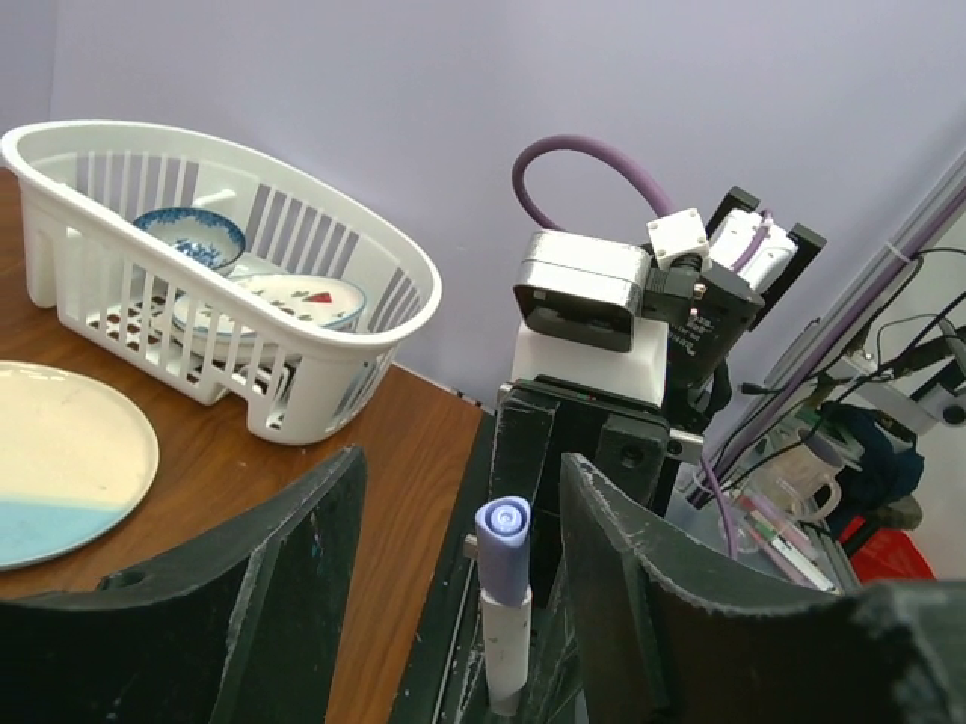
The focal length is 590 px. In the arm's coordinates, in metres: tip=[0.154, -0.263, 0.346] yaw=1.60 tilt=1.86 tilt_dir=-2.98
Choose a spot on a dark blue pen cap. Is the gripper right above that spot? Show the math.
Dark blue pen cap: at (503, 546)
Spot straight below the gripper: below the image
Offset right in the image ~ 0.010 m
Offset up in the image ~ -0.025 m (as if seen from straight overhead; perspective puts the point's pixel above the landing spot)
Image right, in the arm's axes = (cos(yaw), sin(yaw)) = (cos(1.60), sin(1.60)) = (-0.029, 1.000)
Image up, in the arm's axes = (-sin(yaw), cos(yaw)) = (-1.000, -0.029)
Move = offset right * image right + offset up * image up = 0.010 * (-0.029, 1.000) + (-0.025) * (-1.000, -0.029) = (0.025, 0.011) m
Target = tip + move = (0.154, -0.263) + (0.025, 0.011) = (0.179, -0.252) m
Length of the move = sqrt(0.025**2 + 0.011**2) = 0.027 m
Lined up (within 0.02 m)? 0.027 >= 0.02, so no
